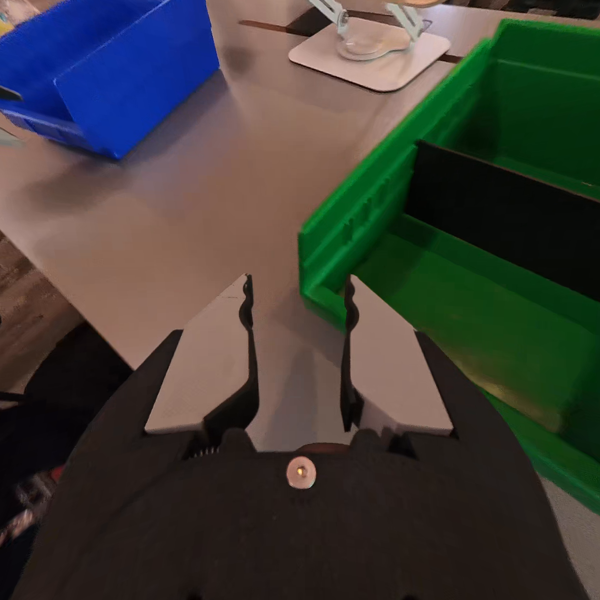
how far apart the green bin @ (373, 207) and the black divider @ (506, 207)
4.0 in

Of the two, the spot at (484, 238) and the black divider @ (506, 207), which is closest to the camera?
The black divider @ (506, 207)

dist the blue bin @ (130, 97) to the spot at (261, 190)?
9.9 in

At what distance from the camera does the blue bin @ (130, 97) appear?
14.1 in

Distance of the green bin @ (373, 207) from the lens?
8.1 in

How far back from the spot at (589, 104) is the spot at (177, 69) along the optical axis?
7.1 in

What is the depth value of the spot at (261, 190)?
12.2 in

